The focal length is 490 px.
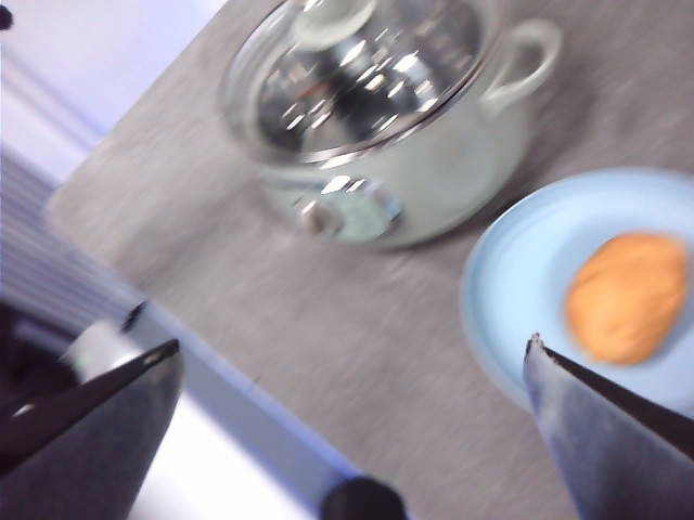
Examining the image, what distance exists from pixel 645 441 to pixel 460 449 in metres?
0.272

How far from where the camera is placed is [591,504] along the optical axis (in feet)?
0.340

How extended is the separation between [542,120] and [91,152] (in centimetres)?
68.3

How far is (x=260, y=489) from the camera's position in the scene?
39.6cm

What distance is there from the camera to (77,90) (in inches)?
49.98

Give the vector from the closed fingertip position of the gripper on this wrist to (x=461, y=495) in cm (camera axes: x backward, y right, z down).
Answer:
(-19.2, 7.0, 13.1)

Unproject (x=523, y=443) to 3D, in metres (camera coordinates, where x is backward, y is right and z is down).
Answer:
(-0.326, 0.111, 0.123)

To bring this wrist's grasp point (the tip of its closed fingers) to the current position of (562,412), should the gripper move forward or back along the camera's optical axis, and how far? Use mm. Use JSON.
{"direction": "back", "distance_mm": 21}

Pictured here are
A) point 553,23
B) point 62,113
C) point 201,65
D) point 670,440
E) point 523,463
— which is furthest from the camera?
point 62,113

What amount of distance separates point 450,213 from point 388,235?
52mm

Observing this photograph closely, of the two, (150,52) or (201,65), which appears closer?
(201,65)

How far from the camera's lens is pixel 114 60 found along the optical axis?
1287mm

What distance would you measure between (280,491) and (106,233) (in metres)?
0.434

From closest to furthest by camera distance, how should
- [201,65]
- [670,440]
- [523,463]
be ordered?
[670,440], [523,463], [201,65]

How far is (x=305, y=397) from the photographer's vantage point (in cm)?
40.9

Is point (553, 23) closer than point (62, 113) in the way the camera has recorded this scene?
Yes

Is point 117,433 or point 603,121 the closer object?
point 117,433

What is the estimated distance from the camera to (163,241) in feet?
1.946

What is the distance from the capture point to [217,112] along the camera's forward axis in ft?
2.280

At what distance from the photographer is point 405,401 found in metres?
0.372

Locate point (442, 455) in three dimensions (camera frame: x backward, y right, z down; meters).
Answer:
(-0.342, 0.061, 0.138)

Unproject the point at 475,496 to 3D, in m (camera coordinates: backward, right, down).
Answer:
(-0.322, 0.078, 0.156)

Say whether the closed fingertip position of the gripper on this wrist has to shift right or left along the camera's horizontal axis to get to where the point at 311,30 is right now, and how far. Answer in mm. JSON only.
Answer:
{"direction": "left", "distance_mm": 32}

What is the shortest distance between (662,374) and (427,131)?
0.215 m

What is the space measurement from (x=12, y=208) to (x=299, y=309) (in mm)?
1187

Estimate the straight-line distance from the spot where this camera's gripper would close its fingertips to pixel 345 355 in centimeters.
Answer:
28.5

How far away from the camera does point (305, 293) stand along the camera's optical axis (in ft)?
1.524
